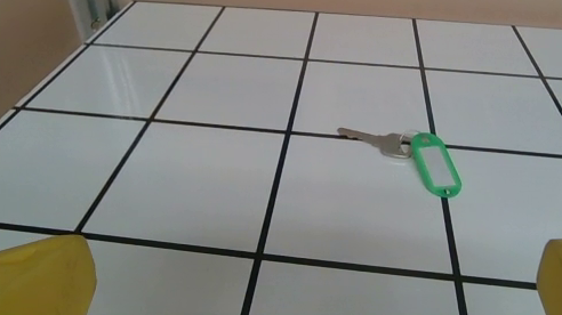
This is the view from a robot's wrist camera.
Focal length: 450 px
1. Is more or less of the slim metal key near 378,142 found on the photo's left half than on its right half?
less
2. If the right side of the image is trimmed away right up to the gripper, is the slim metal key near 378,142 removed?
yes
